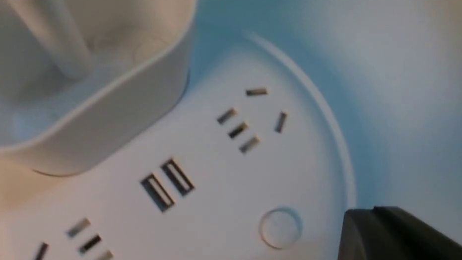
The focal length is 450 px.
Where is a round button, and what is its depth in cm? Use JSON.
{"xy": [280, 227], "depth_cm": 13.9}
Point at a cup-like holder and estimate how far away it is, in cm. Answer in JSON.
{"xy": [48, 70], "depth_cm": 14.6}
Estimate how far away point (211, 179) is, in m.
0.141
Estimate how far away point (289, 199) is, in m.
0.141
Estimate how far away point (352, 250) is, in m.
0.105
